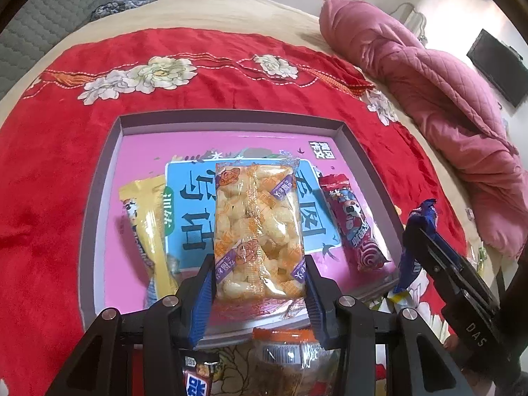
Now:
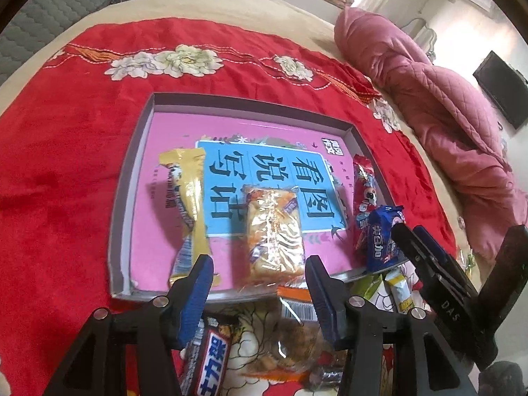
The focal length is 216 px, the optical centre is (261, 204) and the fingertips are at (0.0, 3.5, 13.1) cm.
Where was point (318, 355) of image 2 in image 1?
[306, 391]
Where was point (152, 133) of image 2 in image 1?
[121, 160]
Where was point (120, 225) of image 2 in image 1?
[89, 265]
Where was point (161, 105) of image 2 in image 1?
[130, 128]
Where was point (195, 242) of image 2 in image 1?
[157, 285]
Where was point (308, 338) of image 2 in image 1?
[290, 380]
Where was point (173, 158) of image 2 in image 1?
[132, 192]
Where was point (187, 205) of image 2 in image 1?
[146, 246]
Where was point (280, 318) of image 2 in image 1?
[259, 361]
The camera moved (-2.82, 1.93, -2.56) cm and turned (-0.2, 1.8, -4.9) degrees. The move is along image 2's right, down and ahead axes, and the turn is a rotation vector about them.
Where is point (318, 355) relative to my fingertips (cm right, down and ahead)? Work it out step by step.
Match in image 1: (306, 391)
Lens distortion: too large to triangulate
Estimated depth ≈ 13.3 cm
Right of the camera ≈ 4.4 cm
Down from the camera ≈ 11.7 cm
Offset = (right, down, depth) − fingertips = (4.4, 11.7, 13.3) − (0.0, 3.5, 13.1) = (4.4, 8.2, 0.2) cm
Would closing now pinch that exact spot? no
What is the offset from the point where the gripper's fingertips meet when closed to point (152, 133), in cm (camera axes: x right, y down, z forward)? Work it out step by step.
Match in image 1: (121, 160)
Lens distortion: too large to triangulate
Estimated depth ≈ 21.6 cm
Right of the camera ≈ -12.5 cm
Down from the camera ≈ -8.1 cm
Offset = (right, down, depth) − fingertips = (-12.5, -8.1, 21.6) − (0.0, 3.5, 13.1) = (-12.5, -11.6, 8.5) cm
Would closing now pinch that exact spot? no
